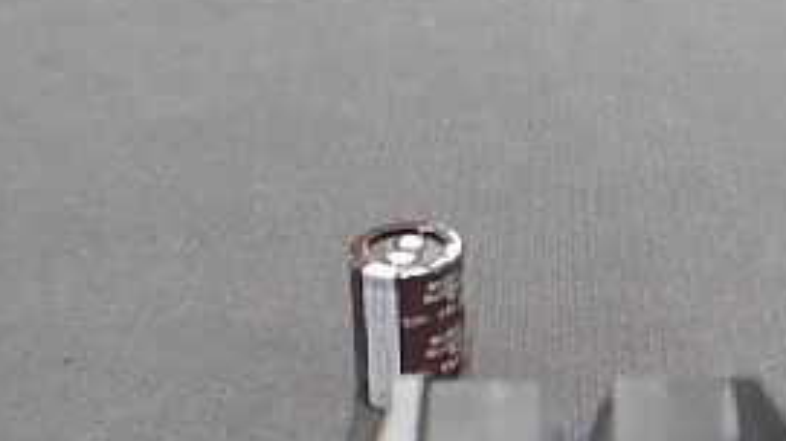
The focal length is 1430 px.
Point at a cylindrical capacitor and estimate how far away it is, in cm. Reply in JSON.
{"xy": [410, 311], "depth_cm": 36.2}
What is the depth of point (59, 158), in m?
0.512
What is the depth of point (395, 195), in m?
0.488
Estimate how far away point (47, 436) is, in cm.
36.9
